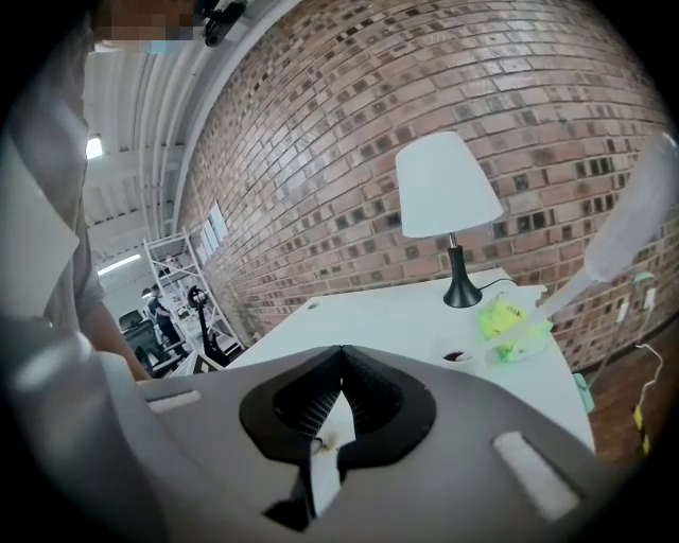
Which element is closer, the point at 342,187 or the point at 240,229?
the point at 342,187

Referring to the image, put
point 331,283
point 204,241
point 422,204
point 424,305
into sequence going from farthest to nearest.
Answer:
point 204,241 > point 331,283 > point 424,305 > point 422,204

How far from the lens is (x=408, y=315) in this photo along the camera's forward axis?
1.237 ft

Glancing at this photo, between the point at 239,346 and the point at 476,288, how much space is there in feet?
8.710

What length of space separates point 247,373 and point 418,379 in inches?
3.20

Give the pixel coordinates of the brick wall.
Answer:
(446,101)

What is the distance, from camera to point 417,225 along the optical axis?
0.266 metres

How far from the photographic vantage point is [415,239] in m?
0.485

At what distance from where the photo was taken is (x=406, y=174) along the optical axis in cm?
25.7

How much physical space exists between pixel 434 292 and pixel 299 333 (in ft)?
1.444

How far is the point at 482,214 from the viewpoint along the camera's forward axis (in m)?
0.196

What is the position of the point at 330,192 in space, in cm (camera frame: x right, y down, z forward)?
(-4.1, -27.9, 56.7)

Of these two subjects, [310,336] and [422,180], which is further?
[310,336]

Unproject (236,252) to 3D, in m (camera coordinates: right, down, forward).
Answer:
(-0.804, -0.107, 1.093)

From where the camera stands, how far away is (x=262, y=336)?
4.726 ft

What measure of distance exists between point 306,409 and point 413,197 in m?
0.316

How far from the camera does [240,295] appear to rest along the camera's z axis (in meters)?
1.341

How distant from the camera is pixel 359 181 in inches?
19.80
